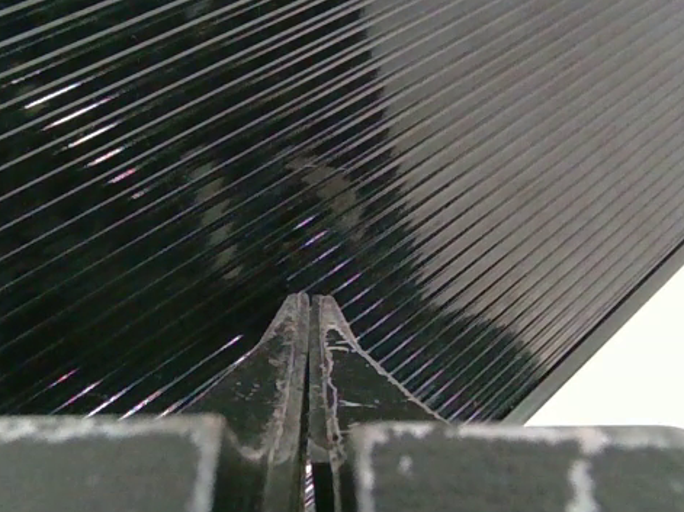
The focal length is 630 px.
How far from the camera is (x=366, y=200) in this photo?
221 mm

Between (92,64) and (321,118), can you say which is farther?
(321,118)

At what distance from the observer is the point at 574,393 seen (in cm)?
32.0

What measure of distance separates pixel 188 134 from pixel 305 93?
4.3 cm

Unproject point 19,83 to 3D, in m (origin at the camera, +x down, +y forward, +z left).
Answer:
(-0.042, 0.146, 0.078)

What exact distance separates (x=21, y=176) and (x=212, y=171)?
0.051 metres

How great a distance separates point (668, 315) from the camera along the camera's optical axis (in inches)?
14.27

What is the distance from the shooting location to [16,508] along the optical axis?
0.102ft

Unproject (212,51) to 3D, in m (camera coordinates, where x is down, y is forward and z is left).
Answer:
(-0.057, 0.171, 0.036)

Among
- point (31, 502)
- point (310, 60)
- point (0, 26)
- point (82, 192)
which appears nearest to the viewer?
point (31, 502)

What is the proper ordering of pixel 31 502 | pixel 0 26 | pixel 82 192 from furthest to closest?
pixel 82 192, pixel 0 26, pixel 31 502

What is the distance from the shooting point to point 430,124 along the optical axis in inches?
9.22

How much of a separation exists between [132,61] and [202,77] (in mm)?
20

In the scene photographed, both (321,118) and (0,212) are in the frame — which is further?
(321,118)

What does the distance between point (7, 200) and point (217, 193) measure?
56 mm

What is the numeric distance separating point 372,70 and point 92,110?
9.6 centimetres

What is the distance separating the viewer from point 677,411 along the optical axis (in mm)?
382

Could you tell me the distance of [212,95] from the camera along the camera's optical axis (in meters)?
0.175

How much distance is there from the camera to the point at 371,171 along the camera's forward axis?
0.723 feet

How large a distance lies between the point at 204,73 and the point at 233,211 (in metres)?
0.041

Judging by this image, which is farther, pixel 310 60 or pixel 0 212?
pixel 310 60

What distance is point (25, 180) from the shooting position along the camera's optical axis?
15.4cm

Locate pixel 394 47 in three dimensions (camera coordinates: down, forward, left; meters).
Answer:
(-0.073, 0.216, -0.018)
